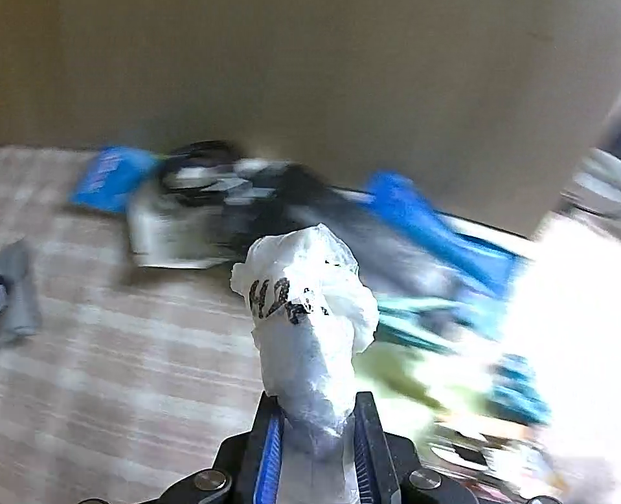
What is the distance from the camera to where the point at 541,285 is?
25.5 centimetres

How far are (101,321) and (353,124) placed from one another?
183mm

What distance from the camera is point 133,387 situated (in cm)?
17.4

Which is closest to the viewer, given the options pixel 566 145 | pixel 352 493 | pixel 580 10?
pixel 352 493

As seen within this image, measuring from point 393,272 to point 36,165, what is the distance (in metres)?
0.255

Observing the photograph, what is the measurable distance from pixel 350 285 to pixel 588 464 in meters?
0.226

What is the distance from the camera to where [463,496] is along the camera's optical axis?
0.063m

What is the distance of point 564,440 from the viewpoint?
0.193 m

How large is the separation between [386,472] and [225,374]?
0.126m

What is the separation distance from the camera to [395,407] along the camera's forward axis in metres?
0.190

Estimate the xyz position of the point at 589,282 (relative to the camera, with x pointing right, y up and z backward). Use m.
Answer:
(0.228, -0.019, -0.268)

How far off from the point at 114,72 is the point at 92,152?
2.49 inches

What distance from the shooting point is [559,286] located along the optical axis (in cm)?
25.8

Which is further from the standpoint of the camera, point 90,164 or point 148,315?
point 90,164

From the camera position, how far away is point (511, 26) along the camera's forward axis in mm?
177

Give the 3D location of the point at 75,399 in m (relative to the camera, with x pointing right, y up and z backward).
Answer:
(-0.118, -0.070, -0.164)

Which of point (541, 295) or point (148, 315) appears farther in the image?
point (541, 295)

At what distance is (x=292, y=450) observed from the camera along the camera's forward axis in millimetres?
102

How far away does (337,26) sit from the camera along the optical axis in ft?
0.629

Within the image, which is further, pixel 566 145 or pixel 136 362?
pixel 566 145

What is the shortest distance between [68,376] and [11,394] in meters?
0.037

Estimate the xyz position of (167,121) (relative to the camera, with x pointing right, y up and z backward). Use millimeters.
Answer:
(-91, 85, -236)

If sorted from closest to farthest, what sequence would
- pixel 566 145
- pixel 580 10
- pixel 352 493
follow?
pixel 352 493, pixel 580 10, pixel 566 145
